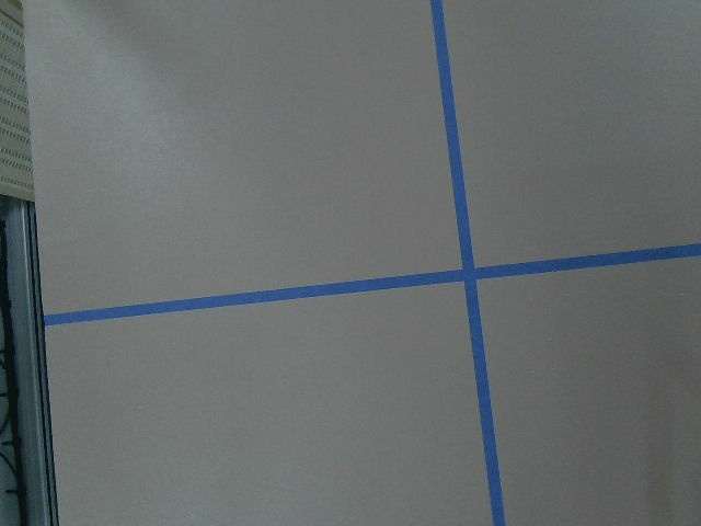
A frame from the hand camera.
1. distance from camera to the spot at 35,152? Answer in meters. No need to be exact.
0.48m
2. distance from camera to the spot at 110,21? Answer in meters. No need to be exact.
0.48m
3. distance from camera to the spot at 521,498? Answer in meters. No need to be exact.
0.42m
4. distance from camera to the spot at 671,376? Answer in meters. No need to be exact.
0.41m
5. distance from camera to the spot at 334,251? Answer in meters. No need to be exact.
0.45m
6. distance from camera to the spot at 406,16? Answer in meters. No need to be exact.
0.45m
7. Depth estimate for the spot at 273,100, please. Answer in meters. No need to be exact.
0.46m
